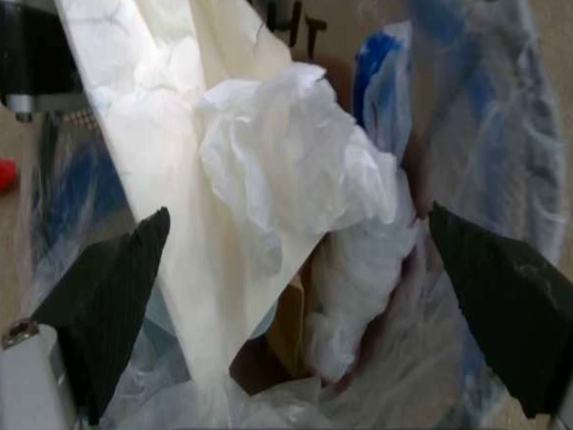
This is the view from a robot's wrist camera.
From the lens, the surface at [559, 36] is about 776 mm away.
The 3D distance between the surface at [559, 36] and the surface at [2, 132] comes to 1167 mm.
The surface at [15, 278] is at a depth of 487 mm.
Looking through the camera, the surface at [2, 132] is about 541 mm away.
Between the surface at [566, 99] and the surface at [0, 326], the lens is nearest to the surface at [0, 326].
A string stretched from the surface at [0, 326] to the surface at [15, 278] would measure 56 mm.
